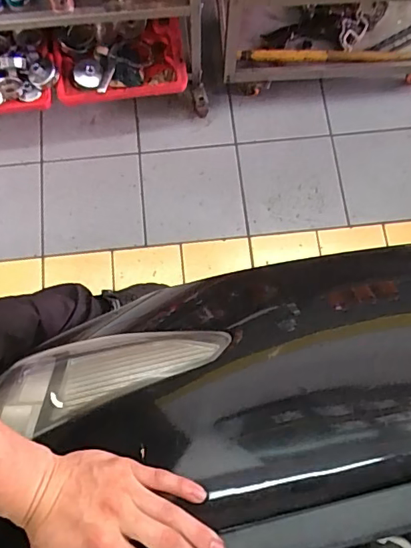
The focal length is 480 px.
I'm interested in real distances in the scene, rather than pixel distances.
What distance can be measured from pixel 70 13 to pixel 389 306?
0.974m

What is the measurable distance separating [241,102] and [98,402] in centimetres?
123.6

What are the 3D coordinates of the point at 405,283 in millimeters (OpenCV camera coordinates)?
(271, 11, 662)

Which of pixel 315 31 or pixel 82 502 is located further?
pixel 315 31

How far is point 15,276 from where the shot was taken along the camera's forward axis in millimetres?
1451

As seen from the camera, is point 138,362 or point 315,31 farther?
point 315,31

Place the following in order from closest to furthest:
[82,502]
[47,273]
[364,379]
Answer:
[82,502] → [364,379] → [47,273]

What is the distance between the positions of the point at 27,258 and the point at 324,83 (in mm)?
1072

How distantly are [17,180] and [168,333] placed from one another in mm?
1112

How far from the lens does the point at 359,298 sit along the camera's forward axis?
68.1 cm

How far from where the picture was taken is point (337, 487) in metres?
0.460

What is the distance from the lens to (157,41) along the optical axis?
1.361m

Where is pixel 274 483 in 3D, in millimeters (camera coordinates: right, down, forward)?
(67, 203, 498)

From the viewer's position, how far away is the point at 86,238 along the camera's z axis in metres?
1.465

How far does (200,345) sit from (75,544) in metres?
0.228

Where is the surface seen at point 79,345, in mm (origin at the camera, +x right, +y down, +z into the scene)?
(-164, 91, 641)

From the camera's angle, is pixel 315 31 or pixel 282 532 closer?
pixel 282 532

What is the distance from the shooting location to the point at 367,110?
154.6 centimetres

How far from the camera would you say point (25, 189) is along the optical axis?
58.61 inches

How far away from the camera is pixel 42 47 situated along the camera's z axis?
4.317 ft

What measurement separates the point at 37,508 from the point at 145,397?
0.243m

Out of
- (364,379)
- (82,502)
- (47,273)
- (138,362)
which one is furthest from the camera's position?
(47,273)

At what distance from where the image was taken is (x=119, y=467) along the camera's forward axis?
1.544 feet
